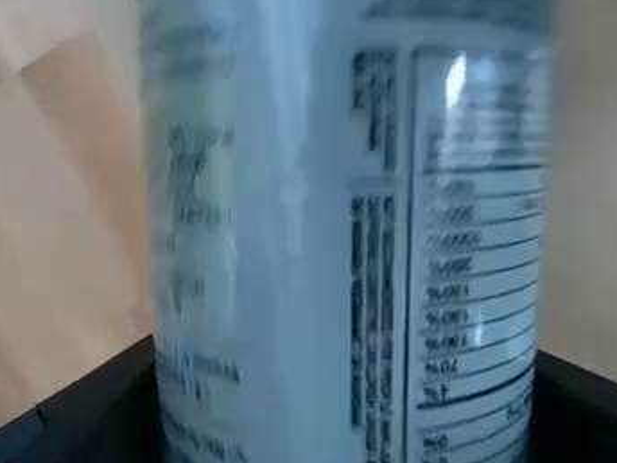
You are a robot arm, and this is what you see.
Question: Does the gap between the lens and the spot at <404, 219> exceed 4.6 centimetres? Return a boolean.
Answer: true

Question: Estimate the camera's range to the spot at <452, 435>. Tell me briefly.
Answer: The depth is 7.2 centimetres.

Question: is the spot at <501, 185> closer than 13 centimetres to the camera
Return a boolean.
Answer: true

